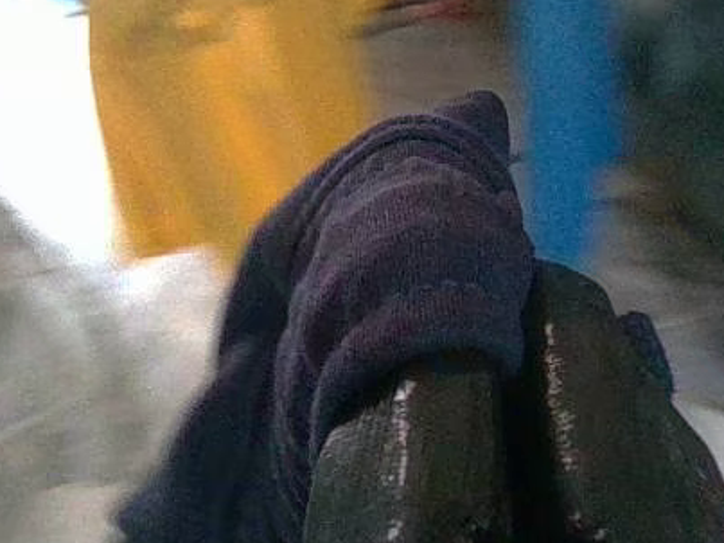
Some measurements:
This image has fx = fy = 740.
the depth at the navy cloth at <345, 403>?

I'd estimate 67 millimetres.

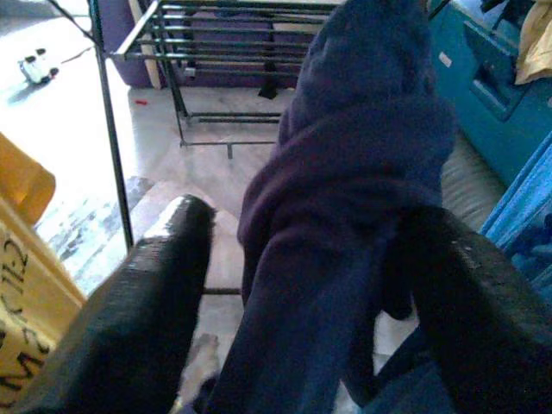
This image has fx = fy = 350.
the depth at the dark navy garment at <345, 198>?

I'd estimate 84 millimetres.

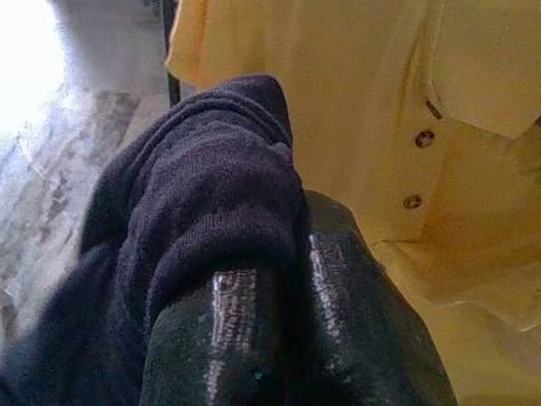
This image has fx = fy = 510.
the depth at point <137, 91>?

I'd estimate 1125 millimetres.

